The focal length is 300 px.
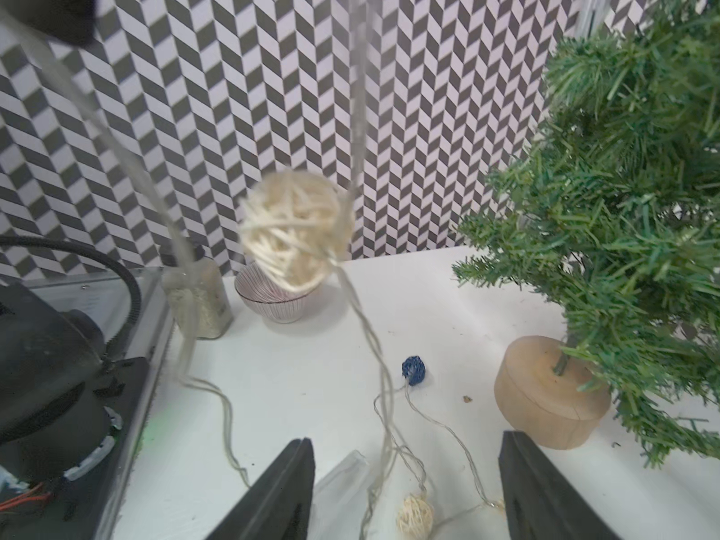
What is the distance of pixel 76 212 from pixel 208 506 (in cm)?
55.2

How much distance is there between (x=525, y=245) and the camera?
21.7cm

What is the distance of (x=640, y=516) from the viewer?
0.860 feet

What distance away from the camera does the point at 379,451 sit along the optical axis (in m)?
0.298

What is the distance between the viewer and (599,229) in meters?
0.183

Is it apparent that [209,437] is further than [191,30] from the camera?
No

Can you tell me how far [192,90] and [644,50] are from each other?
0.475 meters

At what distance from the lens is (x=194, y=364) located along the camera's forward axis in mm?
368

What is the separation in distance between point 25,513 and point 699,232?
0.482 metres

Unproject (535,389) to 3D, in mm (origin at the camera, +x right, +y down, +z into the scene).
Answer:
(181, 114, 304)

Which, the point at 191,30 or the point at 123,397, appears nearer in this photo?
the point at 123,397

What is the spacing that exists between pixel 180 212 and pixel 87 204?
11.5cm

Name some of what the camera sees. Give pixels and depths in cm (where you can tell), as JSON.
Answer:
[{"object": "cream ball", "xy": [296, 229]}, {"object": "striped bowl", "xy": [280, 299]}, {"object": "jar", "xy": [200, 294], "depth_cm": 36.0}]

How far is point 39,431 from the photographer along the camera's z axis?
0.766ft

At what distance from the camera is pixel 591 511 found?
0.063 m

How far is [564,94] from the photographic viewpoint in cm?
19.2

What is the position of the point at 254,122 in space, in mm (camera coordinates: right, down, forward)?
(-156, -205, 459)

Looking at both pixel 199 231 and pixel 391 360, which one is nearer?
pixel 391 360
